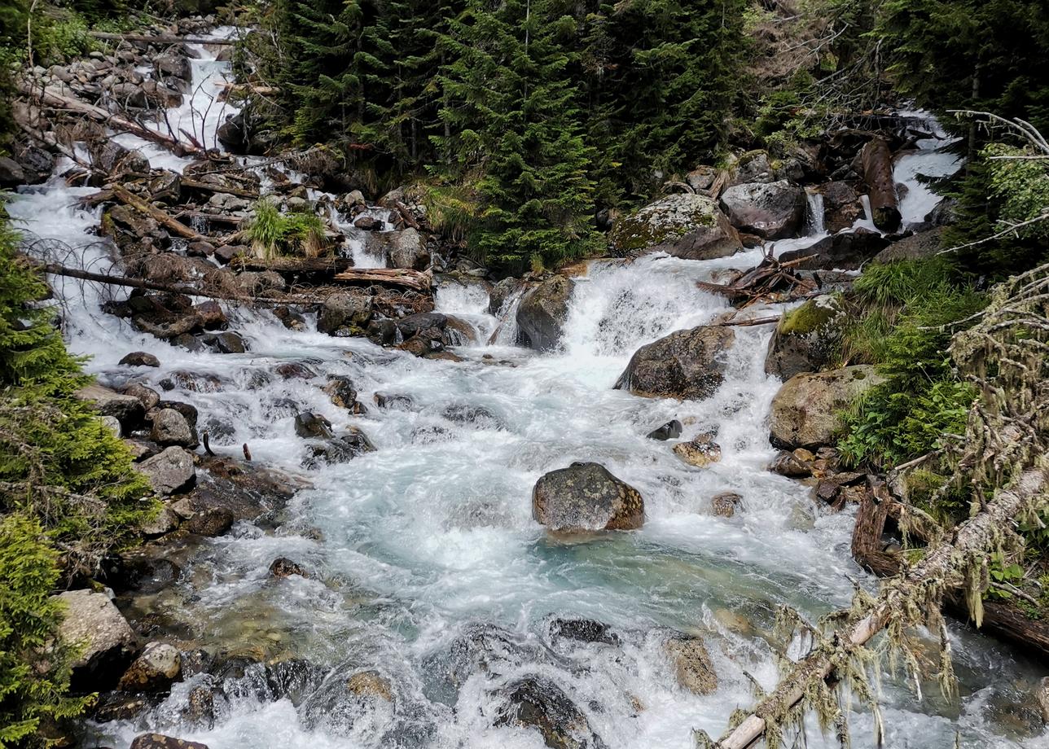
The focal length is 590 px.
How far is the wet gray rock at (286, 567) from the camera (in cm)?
631.2
